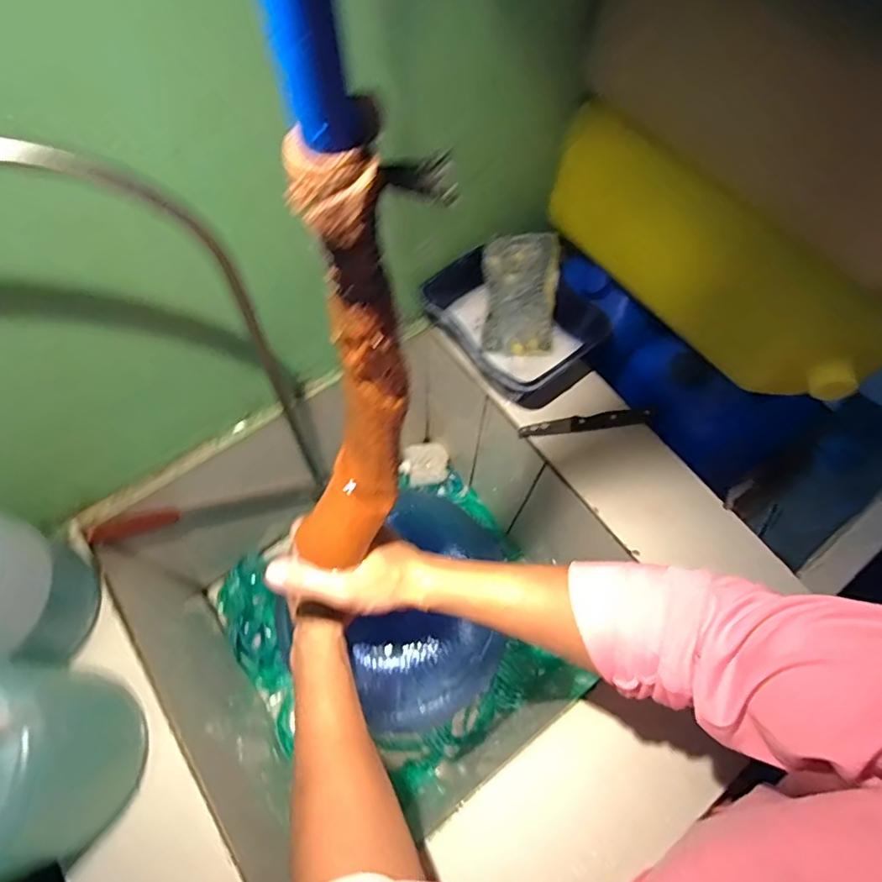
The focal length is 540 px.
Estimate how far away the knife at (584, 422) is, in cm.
67.6
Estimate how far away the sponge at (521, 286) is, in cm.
67.6
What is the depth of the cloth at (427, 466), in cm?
98.4
